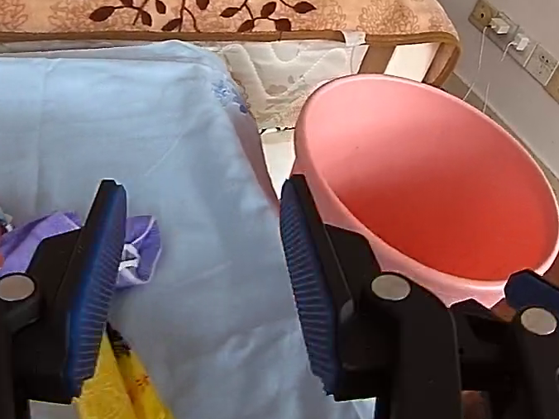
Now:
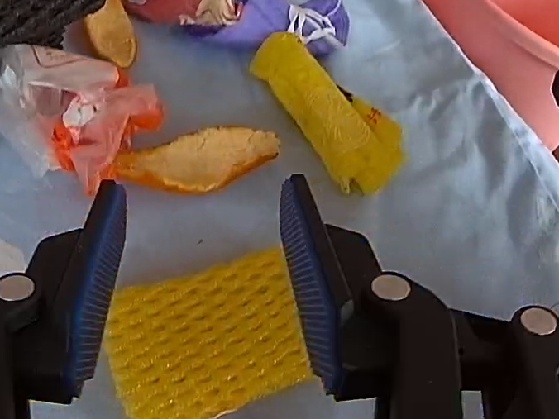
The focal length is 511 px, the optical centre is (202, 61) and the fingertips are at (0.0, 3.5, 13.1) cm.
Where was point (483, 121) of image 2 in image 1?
[308, 368]
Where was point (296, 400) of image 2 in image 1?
out of view
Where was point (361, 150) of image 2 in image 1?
out of view
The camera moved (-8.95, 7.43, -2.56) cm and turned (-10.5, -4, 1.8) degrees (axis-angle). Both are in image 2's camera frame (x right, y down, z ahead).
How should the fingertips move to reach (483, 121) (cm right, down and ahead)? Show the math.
In image 1: (308, 368)
Lens distortion: too large to triangulate
Depth by eye ~ 26.2 cm
Right of the camera ~ 16.3 cm
Down from the camera ~ 3.4 cm
From the fingertips = (right, down, depth) - fingertips = (16.3, 3.4, 26.2) - (0.0, 3.5, 13.1) = (16.3, -0.1, 13.1) cm
Between the fingers? no
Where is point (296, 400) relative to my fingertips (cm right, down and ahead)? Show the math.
In image 1: out of view, so can't triangulate
Depth by eye ~ 15.1 cm
Right of the camera ~ 3.4 cm
Down from the camera ~ 12.1 cm
From the fingertips = (right, down, depth) - fingertips = (3.4, 12.1, 15.1) - (0.0, 3.5, 13.1) = (3.4, 8.6, 2.0) cm
Between the fingers? no
